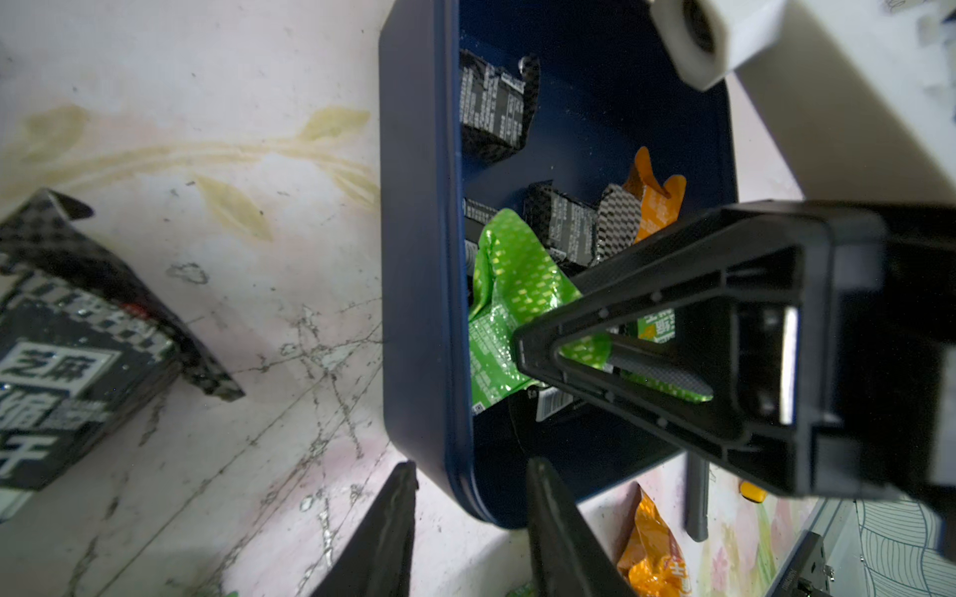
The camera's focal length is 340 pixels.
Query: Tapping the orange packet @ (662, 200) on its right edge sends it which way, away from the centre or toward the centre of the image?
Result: toward the centre
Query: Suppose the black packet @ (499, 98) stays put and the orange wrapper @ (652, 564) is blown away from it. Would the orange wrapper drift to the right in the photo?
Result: yes
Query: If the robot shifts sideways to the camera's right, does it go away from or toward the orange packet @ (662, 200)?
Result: toward
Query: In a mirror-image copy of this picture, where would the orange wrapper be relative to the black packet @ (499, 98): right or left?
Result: left
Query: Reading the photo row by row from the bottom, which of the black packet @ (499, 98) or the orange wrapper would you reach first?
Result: the orange wrapper
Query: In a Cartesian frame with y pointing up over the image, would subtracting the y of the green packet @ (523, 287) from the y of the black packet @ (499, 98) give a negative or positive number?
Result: positive
